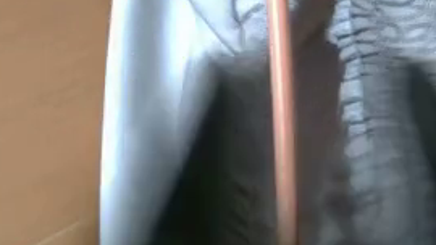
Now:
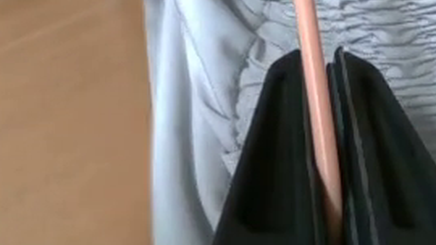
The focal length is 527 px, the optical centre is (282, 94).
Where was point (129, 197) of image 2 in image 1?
[67, 155]
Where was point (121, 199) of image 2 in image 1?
[58, 155]
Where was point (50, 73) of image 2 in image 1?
out of view
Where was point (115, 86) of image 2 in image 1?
[67, 30]
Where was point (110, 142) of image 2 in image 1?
[53, 92]
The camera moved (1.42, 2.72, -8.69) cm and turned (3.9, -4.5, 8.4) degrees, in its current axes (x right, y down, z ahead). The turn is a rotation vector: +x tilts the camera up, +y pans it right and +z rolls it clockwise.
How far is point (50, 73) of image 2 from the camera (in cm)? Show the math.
In image 1: out of view, so can't triangulate
Estimated depth ≈ 154.1 cm
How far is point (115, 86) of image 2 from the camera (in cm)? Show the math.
In image 1: (67, 30)
Lens distortion: small
Without the rotation = (67, 30) rotated by (-3.9, 4.5, -8.4) degrees = (110, 95)
Parallax in y = 95 − 86 = 9 px, too small to triangulate
Estimated depth ≈ 151.6 cm
